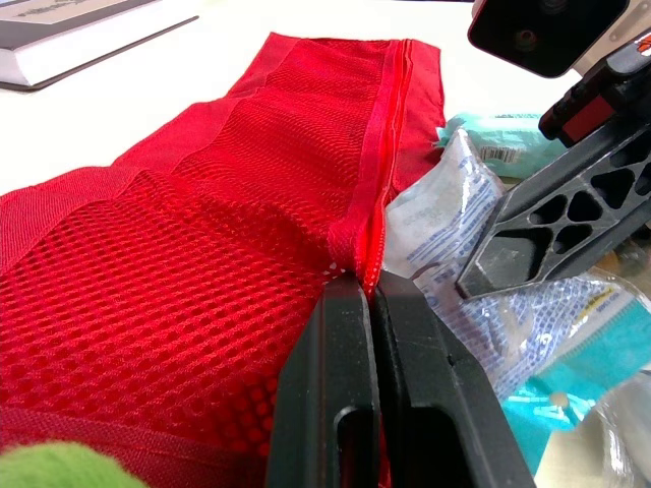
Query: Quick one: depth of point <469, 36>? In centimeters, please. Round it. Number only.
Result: 13
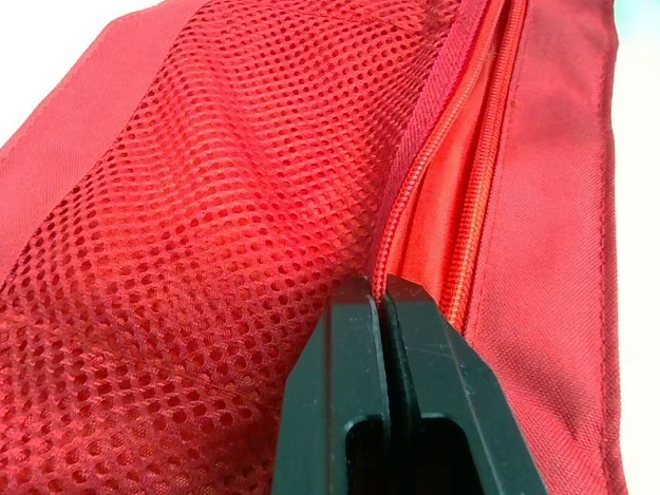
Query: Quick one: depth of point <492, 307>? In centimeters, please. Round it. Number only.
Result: 10
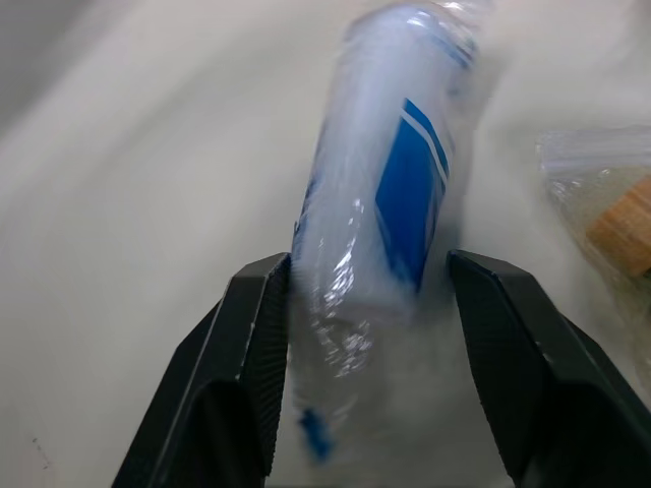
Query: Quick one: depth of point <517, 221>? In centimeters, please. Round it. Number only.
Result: 10
